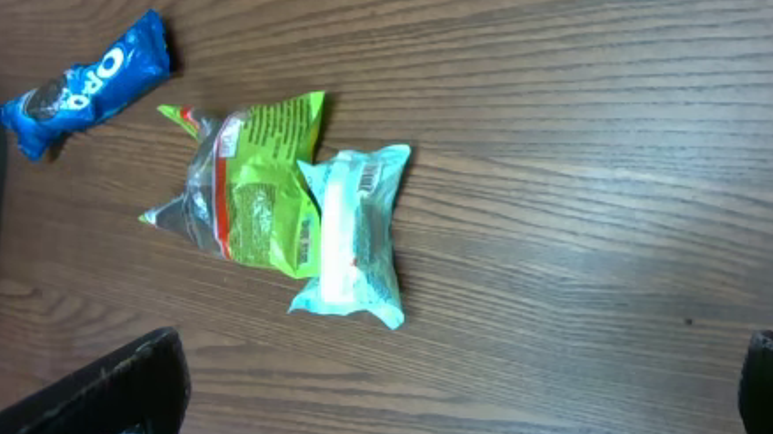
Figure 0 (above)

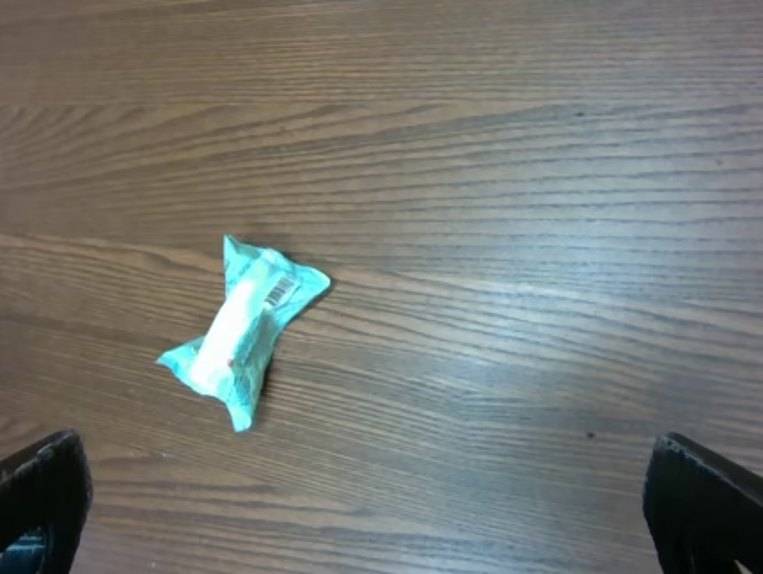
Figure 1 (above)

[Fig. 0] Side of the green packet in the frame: left.
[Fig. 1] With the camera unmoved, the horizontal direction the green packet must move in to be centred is right.
